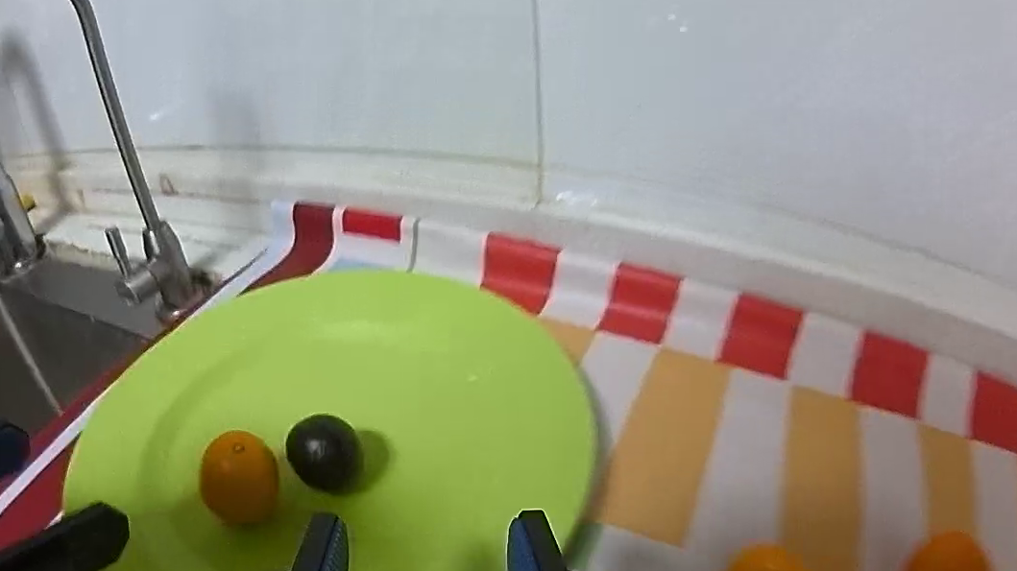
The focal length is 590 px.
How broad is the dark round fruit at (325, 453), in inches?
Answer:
~1.1 in
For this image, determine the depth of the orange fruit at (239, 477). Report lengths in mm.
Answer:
~198 mm
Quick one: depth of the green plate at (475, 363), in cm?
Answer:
~26.1 cm
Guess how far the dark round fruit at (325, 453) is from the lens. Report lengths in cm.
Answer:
~20.9 cm
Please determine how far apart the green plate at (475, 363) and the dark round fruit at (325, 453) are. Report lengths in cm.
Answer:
~8.5 cm
